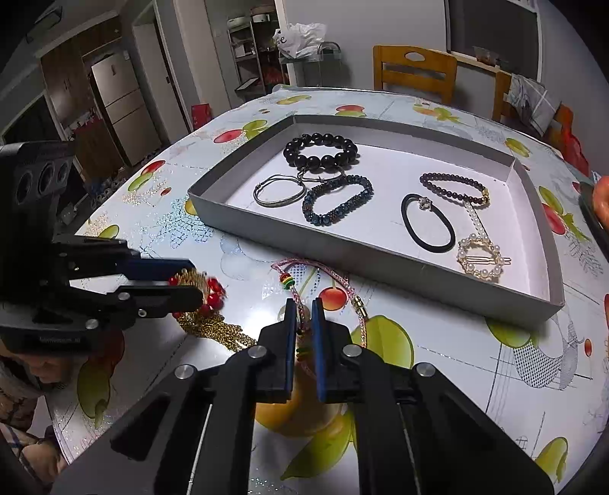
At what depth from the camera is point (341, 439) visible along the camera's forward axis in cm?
8.7

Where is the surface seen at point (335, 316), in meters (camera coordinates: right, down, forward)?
(0.020, 0.039, 0.134)

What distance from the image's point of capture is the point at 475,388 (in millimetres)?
87

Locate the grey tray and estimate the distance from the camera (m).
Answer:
(343, 259), 0.140 m

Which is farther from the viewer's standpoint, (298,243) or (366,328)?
(298,243)

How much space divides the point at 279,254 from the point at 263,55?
8.351ft

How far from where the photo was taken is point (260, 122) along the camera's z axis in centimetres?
37.9

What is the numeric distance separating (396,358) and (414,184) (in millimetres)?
164

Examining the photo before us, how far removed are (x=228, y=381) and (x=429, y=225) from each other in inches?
6.82

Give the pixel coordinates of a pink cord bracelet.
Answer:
(301, 267)

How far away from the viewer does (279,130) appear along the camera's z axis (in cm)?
26.9

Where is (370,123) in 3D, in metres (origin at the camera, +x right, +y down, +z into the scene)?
(0.081, -0.149, 0.241)

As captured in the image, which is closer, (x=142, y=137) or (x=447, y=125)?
(x=447, y=125)

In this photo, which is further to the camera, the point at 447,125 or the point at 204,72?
the point at 204,72

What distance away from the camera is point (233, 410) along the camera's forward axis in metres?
0.051

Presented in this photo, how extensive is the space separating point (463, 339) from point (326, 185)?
0.547ft

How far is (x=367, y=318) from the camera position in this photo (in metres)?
0.130

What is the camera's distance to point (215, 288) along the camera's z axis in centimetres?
15.4

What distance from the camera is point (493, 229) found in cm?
15.3
